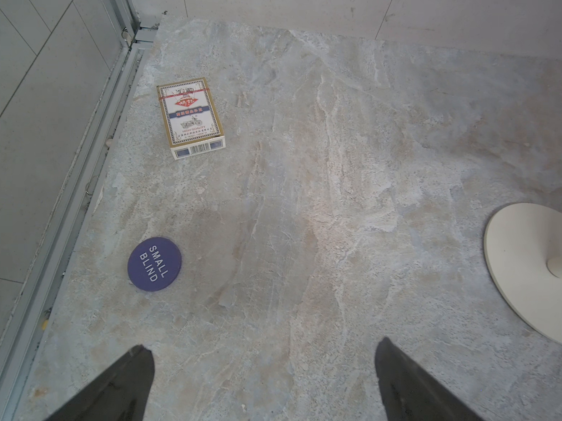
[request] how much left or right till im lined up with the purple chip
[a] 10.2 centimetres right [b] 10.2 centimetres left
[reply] b
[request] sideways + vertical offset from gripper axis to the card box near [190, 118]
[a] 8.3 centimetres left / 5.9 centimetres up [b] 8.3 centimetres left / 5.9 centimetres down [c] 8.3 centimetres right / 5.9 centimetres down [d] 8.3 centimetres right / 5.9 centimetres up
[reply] a
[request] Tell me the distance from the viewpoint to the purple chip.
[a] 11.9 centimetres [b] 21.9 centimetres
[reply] b
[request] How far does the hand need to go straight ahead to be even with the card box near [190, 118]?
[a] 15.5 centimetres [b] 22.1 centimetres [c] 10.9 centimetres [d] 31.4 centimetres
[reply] b
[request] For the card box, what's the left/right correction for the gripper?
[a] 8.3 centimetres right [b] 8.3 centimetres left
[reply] b
